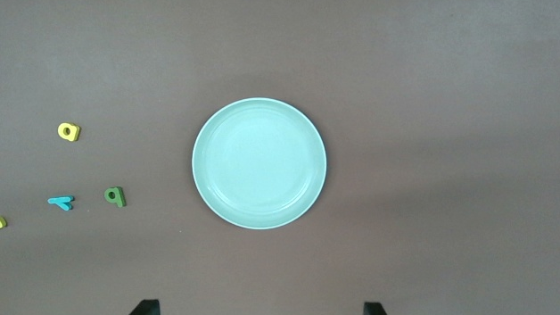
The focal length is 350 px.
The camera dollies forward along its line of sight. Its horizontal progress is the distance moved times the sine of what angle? ~10°
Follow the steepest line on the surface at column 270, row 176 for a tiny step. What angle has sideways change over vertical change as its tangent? ~89°
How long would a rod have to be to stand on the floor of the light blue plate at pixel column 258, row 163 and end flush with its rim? ~1.9 centimetres
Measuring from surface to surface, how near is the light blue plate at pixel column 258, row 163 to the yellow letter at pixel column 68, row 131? ~17.2 centimetres
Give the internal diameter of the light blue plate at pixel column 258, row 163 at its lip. ~18.8 centimetres
